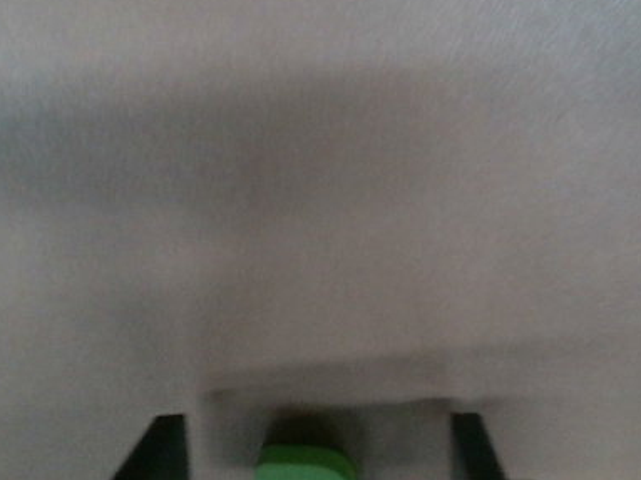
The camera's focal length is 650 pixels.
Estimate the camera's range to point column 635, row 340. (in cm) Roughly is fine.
15
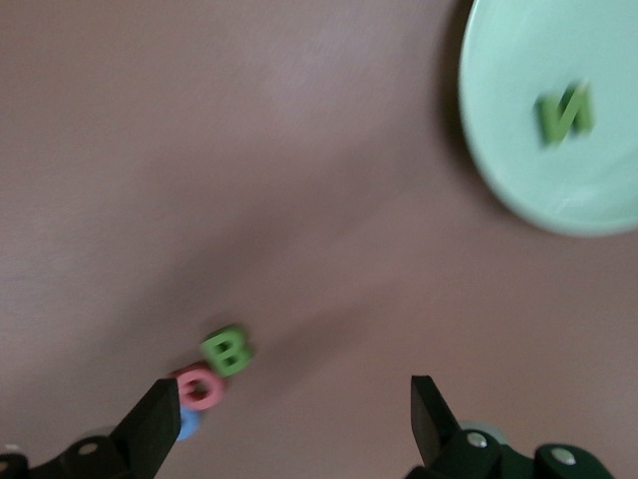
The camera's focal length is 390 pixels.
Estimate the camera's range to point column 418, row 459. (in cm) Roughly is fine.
31
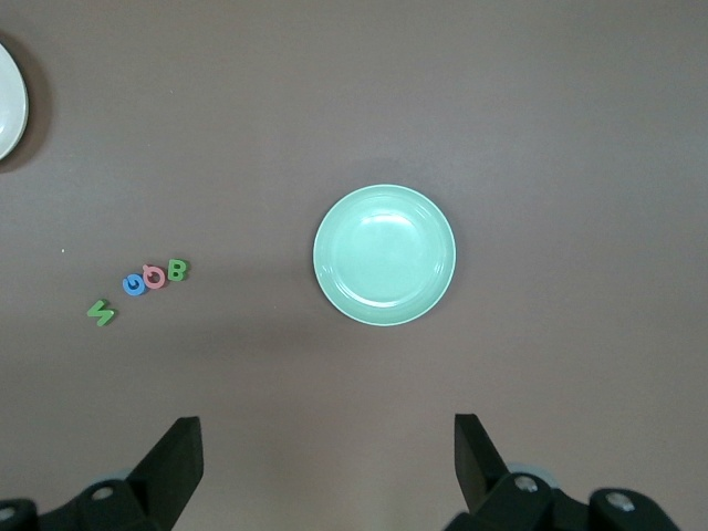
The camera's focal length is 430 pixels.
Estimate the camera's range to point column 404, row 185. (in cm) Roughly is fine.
61
